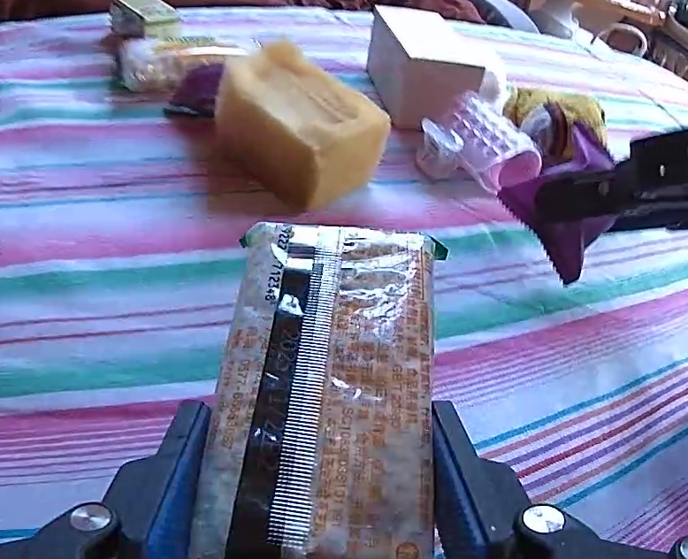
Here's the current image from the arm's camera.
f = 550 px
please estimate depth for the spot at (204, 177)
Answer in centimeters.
Relative to the camera, the spot at (204, 177) sits at a depth of 24.9 centimeters.
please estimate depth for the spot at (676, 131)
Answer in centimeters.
Relative to the camera, the spot at (676, 131) sits at a depth of 14.4 centimeters.
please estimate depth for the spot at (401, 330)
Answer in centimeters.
Relative to the camera, the spot at (401, 330) sits at a depth of 12.4 centimeters.
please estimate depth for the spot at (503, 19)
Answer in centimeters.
Relative to the camera, the spot at (503, 19) sits at a depth of 69.1 centimeters.
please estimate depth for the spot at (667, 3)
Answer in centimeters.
Relative to the camera, the spot at (667, 3) sits at a depth of 137.6 centimeters.
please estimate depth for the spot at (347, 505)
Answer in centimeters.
Relative to the camera, the spot at (347, 505) sits at a depth of 9.5 centimeters.
